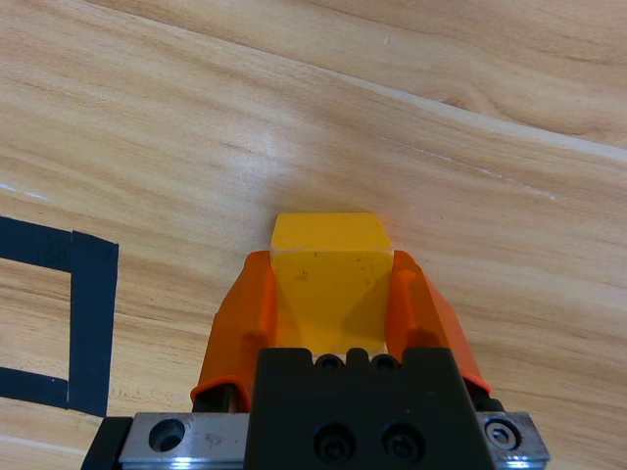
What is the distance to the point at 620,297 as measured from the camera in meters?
0.167

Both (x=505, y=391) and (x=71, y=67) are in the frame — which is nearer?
(x=71, y=67)

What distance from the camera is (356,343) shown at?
0.459ft

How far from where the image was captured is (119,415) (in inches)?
7.83

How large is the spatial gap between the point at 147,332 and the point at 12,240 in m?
0.069

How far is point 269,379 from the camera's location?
7.6 cm

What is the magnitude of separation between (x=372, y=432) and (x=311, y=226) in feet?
0.278

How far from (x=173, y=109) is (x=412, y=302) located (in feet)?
0.356

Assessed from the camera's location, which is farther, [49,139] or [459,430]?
[49,139]

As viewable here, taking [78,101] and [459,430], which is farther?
[78,101]

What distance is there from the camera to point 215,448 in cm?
7.4

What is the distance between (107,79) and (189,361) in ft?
0.415

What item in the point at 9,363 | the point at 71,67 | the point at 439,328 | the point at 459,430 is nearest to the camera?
the point at 459,430

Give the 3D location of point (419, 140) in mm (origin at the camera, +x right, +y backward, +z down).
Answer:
(40, -143, -38)

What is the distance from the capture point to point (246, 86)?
138mm

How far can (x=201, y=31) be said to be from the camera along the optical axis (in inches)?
5.17

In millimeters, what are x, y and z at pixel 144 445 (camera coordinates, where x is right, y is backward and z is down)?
(-33, -75, 40)

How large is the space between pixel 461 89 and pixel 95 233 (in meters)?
0.155

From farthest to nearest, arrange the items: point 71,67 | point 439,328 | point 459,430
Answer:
1. point 71,67
2. point 439,328
3. point 459,430

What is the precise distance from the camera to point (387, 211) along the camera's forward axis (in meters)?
0.154

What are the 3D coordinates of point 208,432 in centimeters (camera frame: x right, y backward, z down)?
(-2.1, -7.6, 3.8)

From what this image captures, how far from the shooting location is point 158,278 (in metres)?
0.168

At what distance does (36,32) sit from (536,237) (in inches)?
7.98
